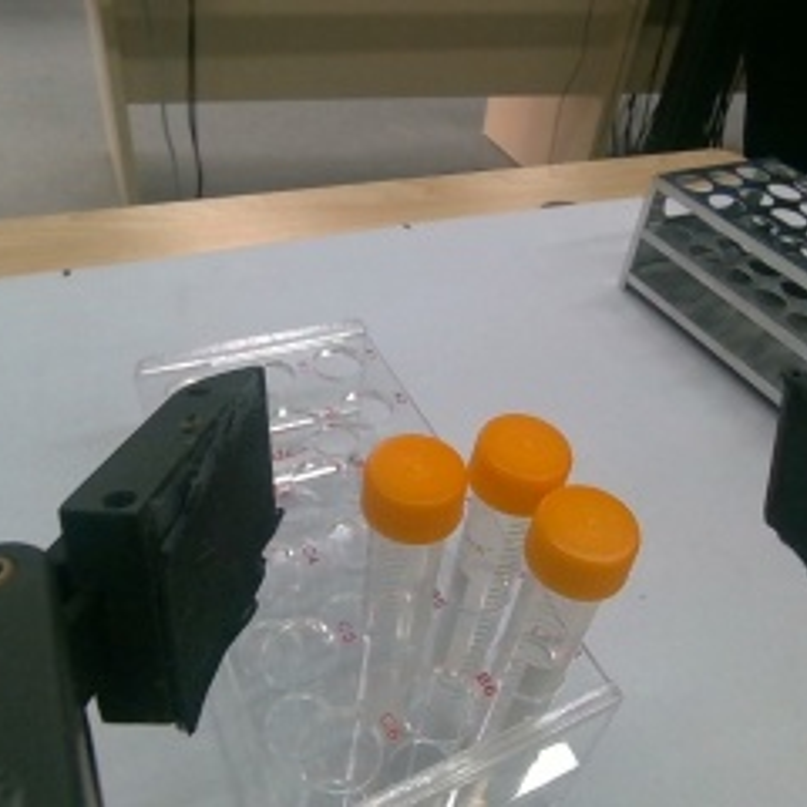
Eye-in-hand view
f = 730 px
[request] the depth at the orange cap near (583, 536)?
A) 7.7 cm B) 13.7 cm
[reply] B
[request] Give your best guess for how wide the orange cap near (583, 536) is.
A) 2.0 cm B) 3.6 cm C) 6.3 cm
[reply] A
